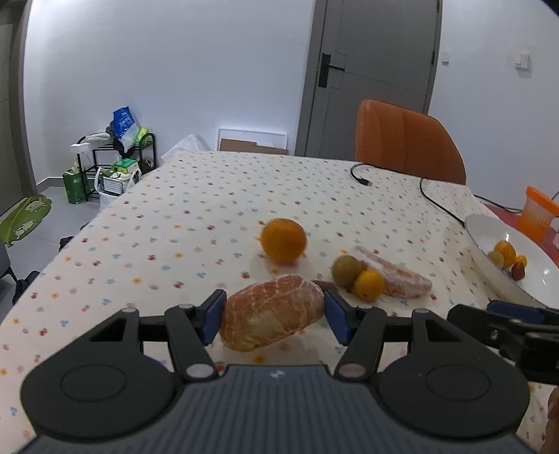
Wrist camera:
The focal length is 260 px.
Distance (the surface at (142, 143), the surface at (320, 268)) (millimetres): 1685
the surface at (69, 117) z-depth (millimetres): 1493
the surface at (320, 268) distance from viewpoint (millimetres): 235
